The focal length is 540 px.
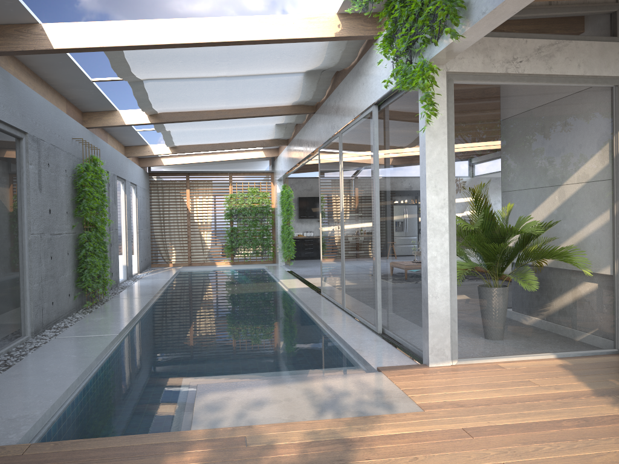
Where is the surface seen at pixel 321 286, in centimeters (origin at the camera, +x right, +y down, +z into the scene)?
(23, 101, 994)

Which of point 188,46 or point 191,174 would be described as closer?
point 188,46

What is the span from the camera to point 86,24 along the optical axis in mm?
5526

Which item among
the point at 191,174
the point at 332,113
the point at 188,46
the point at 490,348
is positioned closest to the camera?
the point at 490,348

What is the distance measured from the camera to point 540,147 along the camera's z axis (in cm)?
503

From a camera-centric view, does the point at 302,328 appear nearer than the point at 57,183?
Yes

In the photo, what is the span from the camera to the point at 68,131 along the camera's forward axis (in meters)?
8.22

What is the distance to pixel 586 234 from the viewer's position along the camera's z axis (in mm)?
5122

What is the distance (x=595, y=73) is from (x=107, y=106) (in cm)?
751

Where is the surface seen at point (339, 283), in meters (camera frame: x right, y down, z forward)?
(0.47, 0.81, 8.47)

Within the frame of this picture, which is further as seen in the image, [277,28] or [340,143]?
[340,143]

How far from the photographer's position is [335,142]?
8.54 metres

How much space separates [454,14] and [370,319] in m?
3.92

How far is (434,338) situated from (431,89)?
219 centimetres

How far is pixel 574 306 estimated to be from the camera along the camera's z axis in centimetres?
511

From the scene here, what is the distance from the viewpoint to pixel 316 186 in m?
20.1

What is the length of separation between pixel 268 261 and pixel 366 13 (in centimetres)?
1342

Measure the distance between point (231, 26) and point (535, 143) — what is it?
11.0ft

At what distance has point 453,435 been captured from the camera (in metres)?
3.28

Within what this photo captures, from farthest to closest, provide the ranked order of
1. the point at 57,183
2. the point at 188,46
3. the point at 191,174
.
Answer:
the point at 191,174, the point at 57,183, the point at 188,46

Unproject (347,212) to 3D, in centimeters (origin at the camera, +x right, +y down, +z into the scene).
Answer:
(55, -29, 784)

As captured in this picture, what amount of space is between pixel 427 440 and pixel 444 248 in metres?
2.02

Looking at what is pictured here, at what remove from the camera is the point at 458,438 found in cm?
323
